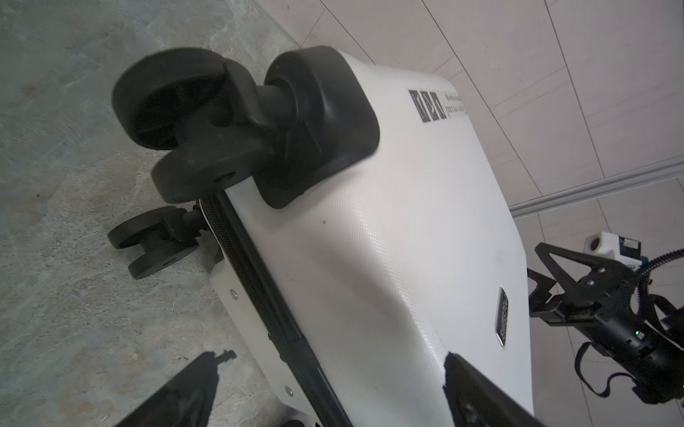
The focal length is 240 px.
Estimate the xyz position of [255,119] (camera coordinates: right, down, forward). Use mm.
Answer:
(-33, -43, 103)

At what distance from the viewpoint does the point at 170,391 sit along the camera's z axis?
70 millimetres

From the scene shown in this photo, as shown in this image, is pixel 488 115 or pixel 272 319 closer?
pixel 272 319

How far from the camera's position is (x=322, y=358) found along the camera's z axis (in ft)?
0.530

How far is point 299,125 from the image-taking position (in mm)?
122

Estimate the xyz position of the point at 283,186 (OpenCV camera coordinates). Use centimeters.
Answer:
(-2.7, -2.0, 13.2)

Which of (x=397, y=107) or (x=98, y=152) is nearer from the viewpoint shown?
(x=397, y=107)

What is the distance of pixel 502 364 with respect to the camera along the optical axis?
0.183m

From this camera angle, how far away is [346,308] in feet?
0.440

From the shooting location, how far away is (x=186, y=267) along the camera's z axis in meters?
0.255

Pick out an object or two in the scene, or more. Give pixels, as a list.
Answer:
- zipper band [259, 281]

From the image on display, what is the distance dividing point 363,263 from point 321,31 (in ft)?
1.742

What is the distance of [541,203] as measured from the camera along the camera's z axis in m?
0.764

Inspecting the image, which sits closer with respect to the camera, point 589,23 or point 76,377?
point 76,377

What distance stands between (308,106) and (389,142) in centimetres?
5.7

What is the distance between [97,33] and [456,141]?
0.400 m

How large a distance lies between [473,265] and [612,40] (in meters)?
0.560

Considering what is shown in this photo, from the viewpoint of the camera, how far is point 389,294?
0.394 ft
